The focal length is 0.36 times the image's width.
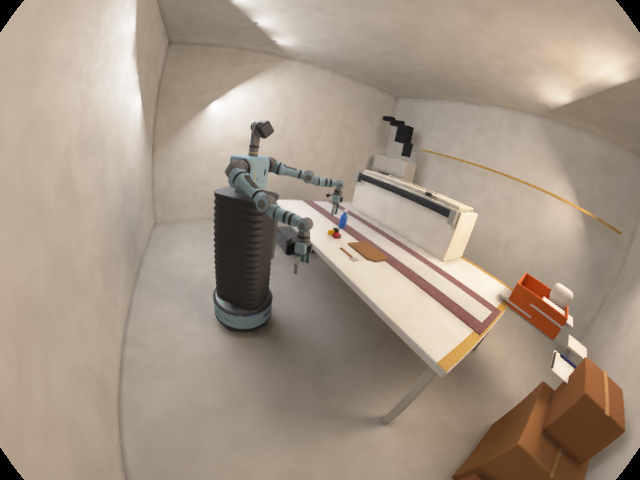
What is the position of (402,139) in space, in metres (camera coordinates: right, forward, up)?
(1.531, 3.798, 1.865)

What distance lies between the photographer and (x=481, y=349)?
6.014ft

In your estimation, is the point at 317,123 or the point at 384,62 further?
the point at 317,123

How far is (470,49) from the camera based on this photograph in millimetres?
1365

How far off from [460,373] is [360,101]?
458.3 cm

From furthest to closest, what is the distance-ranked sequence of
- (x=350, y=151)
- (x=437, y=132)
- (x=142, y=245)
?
(x=350, y=151) → (x=437, y=132) → (x=142, y=245)

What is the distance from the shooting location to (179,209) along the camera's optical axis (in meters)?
3.238

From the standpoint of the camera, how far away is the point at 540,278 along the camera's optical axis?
217.3 cm

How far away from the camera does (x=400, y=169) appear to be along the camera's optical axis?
12.674 feet

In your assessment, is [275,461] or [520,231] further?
[520,231]

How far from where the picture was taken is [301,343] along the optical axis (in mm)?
1734

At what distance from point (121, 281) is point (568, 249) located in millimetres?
5086

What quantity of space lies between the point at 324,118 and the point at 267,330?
3575 millimetres

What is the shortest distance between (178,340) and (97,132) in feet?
5.333

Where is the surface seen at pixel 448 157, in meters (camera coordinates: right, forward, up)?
(2.081, 3.156, 1.336)

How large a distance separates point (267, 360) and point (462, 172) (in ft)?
12.702

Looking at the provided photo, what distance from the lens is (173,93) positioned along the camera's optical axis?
2.391m

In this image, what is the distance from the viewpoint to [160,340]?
1372 millimetres

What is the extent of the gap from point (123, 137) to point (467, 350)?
294.2cm

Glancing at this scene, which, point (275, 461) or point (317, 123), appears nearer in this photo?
point (275, 461)

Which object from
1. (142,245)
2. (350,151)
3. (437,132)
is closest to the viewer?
(142,245)

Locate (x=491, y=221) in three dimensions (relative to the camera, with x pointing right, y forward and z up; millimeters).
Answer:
(2678, 2887, 289)

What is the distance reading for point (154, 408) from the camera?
88.5cm
